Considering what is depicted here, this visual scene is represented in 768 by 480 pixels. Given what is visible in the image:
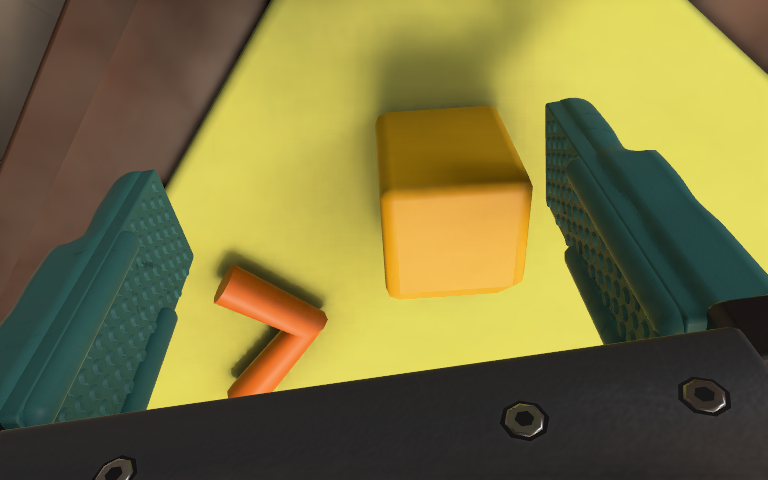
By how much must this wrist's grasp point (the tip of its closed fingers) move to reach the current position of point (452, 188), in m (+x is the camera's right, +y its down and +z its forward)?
(0.024, 0.001, -0.001)

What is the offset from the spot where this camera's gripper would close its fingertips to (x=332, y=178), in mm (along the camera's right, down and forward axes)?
(-11, -7, 54)

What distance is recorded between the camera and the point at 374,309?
0.243 m

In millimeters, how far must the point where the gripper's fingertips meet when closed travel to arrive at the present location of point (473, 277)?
43

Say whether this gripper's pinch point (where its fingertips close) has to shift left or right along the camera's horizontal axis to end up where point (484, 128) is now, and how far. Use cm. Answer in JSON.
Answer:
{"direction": "right", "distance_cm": 3.6}

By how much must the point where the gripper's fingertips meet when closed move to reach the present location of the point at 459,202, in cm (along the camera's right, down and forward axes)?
(2.6, 0.5, 0.0)

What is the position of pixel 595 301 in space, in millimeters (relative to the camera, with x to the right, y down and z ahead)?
(42, 12, 118)

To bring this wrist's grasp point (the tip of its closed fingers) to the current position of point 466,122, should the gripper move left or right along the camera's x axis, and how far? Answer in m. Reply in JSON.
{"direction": "right", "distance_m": 0.032}

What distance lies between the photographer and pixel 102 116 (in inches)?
7.92

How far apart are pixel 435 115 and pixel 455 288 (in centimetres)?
5.5

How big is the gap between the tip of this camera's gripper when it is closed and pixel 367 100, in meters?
0.049

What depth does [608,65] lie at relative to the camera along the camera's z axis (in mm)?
188

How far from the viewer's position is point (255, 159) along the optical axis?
0.661 ft

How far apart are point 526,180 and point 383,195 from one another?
0.120 feet

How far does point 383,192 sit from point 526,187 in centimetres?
3.6

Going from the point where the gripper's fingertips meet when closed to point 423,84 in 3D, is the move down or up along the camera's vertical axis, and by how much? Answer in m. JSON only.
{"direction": "up", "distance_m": 0.035}

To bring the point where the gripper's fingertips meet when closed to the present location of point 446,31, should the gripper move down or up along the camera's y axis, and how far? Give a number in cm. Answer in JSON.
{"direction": "up", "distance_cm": 4.8}

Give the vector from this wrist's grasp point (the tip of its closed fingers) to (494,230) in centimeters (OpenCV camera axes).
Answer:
(3.6, 1.2, 0.6)

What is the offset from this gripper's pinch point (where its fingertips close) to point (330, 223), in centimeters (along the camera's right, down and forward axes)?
(-1.3, 0.8, 6.5)

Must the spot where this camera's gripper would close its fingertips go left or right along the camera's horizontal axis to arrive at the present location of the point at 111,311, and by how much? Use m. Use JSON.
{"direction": "left", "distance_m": 0.046}
